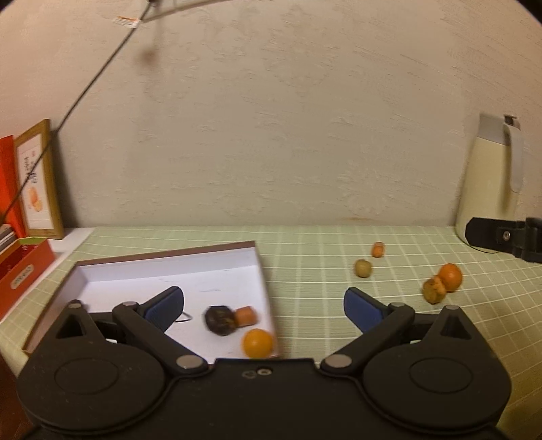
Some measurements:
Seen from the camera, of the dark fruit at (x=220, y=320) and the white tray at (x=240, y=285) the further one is the white tray.
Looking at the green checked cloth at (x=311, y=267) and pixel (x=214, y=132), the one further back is pixel (x=214, y=132).
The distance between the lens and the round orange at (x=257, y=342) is 234 millimetres.
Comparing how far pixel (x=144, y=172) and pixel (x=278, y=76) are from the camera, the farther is pixel (x=144, y=172).
